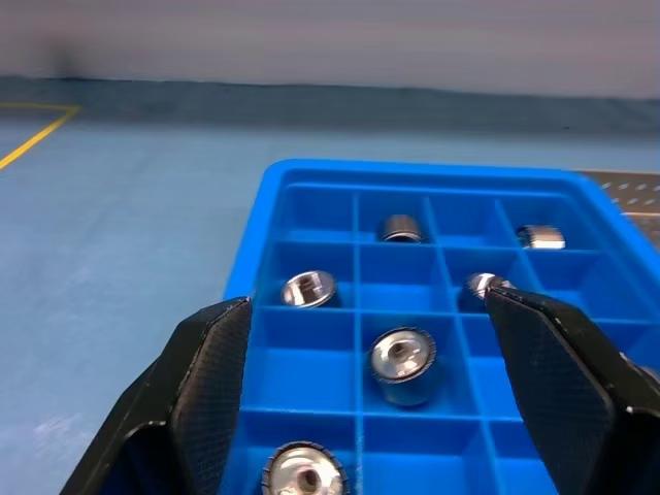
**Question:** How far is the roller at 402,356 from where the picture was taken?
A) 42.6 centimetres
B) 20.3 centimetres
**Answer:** B

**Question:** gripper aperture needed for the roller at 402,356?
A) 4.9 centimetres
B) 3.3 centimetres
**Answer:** B

